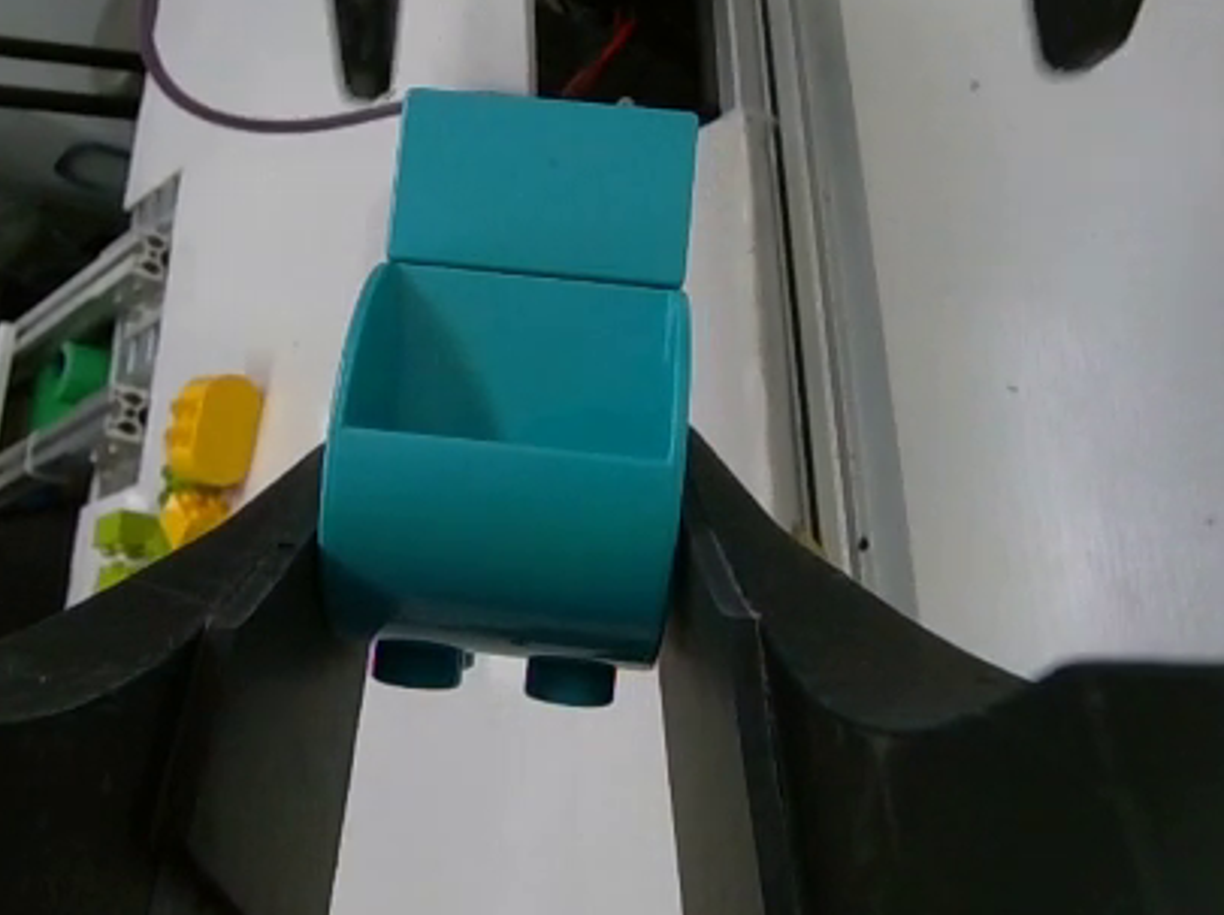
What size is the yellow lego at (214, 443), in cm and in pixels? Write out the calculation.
Real size ≈ 6.1 cm
Edge pixels: (214, 378), (214, 487)
Apparent size = 487 - 378 = 109 px
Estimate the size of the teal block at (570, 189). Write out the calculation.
Real size ≈ 3.1 cm
Edge pixels: (398, 173), (690, 201)
Apparent size = √((690 - 398)² + (201 - 173)²) = 293 px
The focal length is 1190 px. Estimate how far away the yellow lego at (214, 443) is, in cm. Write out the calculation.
Distance = focal length × real size / apparent size = 1190 × 6.1 / 109 = 66.6 cm
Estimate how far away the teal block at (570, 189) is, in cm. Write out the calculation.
Distance = focal length × real size / apparent size = 1190 × 3.1 / 293 = 12.6 cm
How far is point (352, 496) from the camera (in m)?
0.11
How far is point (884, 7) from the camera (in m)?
0.43
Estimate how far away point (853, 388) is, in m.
0.39
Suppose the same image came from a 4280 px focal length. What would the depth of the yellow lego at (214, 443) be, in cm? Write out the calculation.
Distance = focal length × real size / apparent size = 4280 × 6.1 / 109 = 239.5 cm
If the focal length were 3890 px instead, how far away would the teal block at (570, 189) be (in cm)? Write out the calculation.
Distance = focal length × real size / apparent size = 3890 × 3.1 / 293 = 41.2 cm
